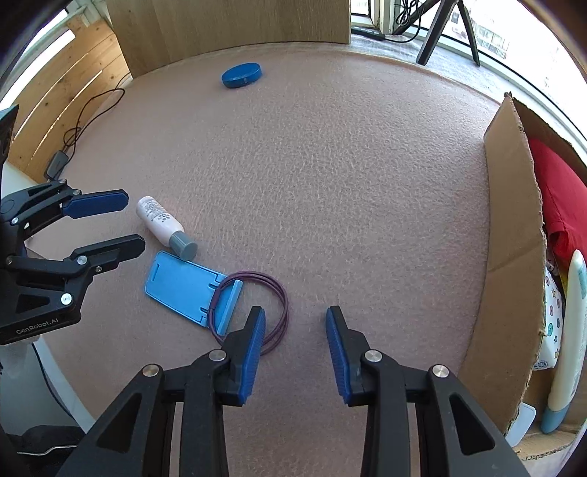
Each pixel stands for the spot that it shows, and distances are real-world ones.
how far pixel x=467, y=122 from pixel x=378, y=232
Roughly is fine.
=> 18 centimetres
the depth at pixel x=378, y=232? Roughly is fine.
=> 13 centimetres
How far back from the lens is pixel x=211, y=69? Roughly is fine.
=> 24 centimetres
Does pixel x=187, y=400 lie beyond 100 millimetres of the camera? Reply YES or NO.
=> NO
